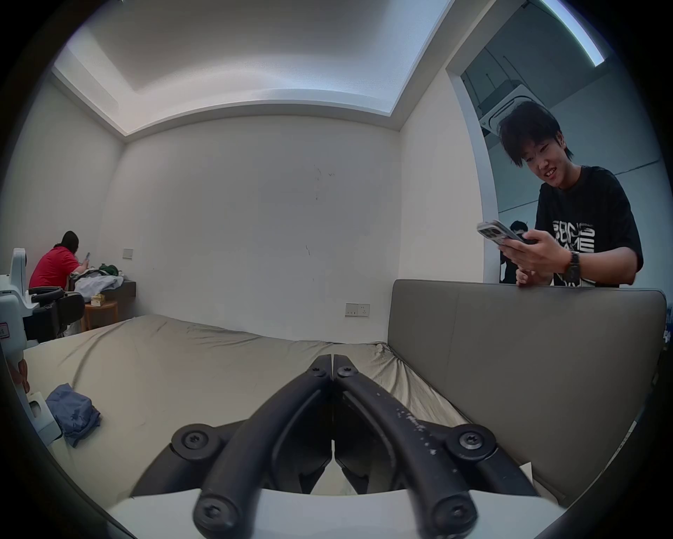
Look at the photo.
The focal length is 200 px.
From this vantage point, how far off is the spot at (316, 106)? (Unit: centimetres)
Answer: 130.9 centimetres.
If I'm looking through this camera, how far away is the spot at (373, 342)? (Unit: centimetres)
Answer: 143.4 centimetres.
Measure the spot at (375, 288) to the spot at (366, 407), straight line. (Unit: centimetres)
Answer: 141.7 centimetres.
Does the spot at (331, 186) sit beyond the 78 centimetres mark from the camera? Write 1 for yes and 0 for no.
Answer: 1
